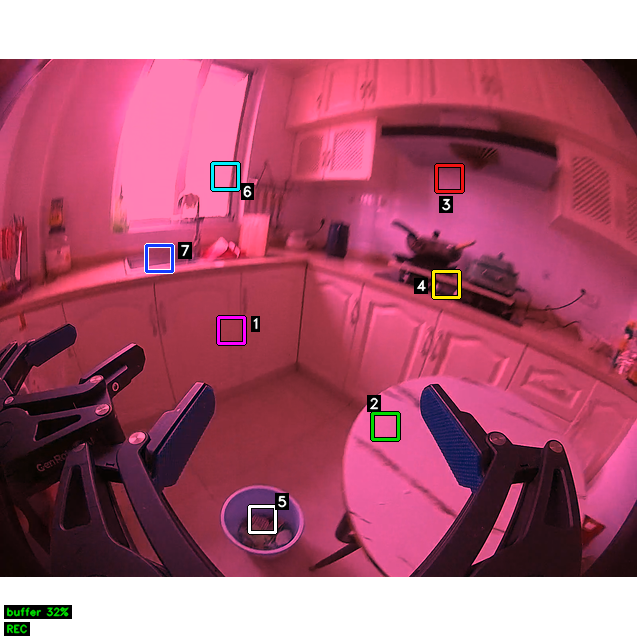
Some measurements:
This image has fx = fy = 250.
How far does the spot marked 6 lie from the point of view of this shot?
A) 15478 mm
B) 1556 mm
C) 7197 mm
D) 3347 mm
B) 1556 mm
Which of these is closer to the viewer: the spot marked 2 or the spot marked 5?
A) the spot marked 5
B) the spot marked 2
B) the spot marked 2
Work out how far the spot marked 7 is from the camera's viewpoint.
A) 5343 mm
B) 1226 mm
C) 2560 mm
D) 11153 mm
B) 1226 mm
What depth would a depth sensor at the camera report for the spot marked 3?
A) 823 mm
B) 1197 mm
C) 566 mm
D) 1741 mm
B) 1197 mm
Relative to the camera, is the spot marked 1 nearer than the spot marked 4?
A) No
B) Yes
A) No
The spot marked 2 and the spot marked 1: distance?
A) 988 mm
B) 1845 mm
A) 988 mm
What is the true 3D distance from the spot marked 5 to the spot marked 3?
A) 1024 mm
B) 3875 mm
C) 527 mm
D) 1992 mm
D) 1992 mm
